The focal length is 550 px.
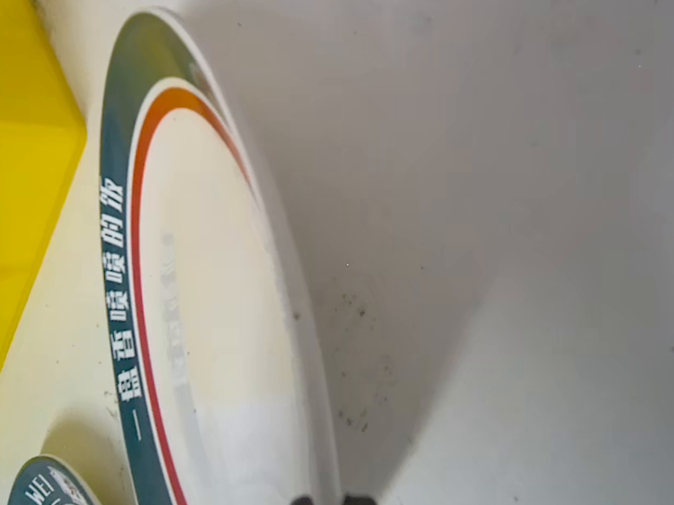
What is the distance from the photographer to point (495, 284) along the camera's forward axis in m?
0.124

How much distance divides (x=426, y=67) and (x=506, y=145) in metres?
0.028

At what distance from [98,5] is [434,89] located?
187mm

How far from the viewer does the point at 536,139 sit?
0.115 meters

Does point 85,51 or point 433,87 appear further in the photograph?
point 85,51

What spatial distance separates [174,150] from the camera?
0.173m

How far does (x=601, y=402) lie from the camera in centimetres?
11.2

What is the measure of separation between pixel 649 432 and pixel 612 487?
0.014 metres

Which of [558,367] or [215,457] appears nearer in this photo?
[558,367]

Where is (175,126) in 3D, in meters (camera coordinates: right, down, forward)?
(-0.050, -0.037, 0.167)

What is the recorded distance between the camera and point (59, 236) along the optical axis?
288mm

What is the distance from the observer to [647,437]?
107mm

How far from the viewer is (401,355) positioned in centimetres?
14.3

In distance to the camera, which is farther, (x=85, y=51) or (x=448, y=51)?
(x=85, y=51)

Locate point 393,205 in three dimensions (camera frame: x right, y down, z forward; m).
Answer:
(0.015, -0.012, 0.141)

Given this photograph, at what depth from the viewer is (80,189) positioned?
265 mm

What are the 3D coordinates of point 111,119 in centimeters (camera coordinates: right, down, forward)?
(-7.8, -4.4, 18.6)

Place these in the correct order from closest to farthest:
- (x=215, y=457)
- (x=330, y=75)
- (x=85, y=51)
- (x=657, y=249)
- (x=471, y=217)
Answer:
1. (x=657, y=249)
2. (x=471, y=217)
3. (x=330, y=75)
4. (x=215, y=457)
5. (x=85, y=51)

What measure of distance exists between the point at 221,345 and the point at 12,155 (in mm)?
137

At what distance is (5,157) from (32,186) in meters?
0.025

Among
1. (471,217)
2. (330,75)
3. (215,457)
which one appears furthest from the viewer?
(215,457)

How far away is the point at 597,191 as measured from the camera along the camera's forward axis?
0.355ft

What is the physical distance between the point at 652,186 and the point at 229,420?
0.446 ft
